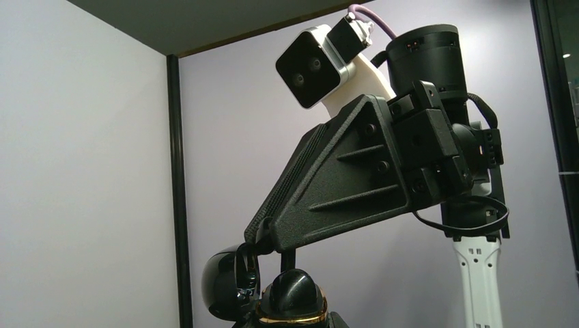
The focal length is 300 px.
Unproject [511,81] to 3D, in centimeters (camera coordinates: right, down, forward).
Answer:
(50.3, -19.4, 67.3)

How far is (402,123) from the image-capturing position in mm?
164

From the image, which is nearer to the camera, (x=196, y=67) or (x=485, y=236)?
(x=485, y=236)

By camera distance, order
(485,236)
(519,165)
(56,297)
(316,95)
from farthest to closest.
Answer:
1. (519,165)
2. (56,297)
3. (485,236)
4. (316,95)

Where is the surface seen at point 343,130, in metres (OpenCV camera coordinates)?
(0.026, -0.018, 0.151)

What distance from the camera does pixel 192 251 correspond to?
3.090ft

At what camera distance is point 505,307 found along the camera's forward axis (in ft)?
2.145

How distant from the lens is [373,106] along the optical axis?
6.22 inches

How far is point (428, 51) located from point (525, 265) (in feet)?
2.162

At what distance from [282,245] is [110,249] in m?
0.765

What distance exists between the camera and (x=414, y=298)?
71.3 cm

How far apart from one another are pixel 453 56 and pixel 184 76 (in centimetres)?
92.9

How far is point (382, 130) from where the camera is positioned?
0.157 metres

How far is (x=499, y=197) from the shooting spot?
44.7 cm

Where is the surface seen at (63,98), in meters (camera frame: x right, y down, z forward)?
(-0.508, -0.152, 0.652)

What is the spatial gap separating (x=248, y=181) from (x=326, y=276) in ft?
1.134

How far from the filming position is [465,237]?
45.5 centimetres

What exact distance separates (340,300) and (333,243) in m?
0.146

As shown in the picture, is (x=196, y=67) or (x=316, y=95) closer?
(x=316, y=95)

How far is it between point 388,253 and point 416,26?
579 mm

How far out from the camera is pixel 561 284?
24.54 inches

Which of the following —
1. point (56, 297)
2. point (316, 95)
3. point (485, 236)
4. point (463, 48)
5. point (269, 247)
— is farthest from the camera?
point (463, 48)

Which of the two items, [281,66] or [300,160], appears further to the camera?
[281,66]
